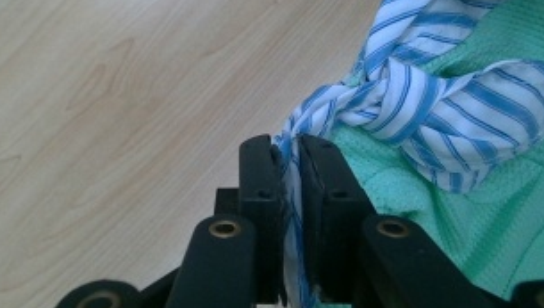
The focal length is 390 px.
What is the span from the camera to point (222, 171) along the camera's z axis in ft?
0.68

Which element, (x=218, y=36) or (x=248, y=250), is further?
(x=218, y=36)

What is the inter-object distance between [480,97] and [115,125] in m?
0.19

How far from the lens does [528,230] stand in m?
0.16

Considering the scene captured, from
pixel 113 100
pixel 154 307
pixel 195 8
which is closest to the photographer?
pixel 154 307

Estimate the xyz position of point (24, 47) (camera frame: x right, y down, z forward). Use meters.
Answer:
(-0.164, -0.071, 0.243)

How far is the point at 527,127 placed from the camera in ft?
0.34

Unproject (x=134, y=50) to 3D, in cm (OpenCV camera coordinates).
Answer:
(-8.7, -6.6, 23.9)

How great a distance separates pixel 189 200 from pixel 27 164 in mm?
99

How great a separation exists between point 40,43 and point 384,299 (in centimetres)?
26.7

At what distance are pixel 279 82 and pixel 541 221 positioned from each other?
0.14 m

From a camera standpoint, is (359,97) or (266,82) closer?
(359,97)

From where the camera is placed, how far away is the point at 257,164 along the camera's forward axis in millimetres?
89

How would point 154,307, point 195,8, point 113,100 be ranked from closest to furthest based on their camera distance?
1. point 154,307
2. point 113,100
3. point 195,8

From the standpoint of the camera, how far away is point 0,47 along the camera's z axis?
243 mm

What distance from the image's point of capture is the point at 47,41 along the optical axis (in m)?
0.24

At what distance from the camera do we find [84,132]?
0.22 m

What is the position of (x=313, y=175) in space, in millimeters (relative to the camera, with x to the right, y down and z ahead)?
(8, 4, 83)

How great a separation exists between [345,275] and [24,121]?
22.3cm

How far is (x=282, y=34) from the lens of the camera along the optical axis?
239mm

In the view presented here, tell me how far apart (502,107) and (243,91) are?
0.479 feet

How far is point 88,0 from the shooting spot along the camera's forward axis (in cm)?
25.5
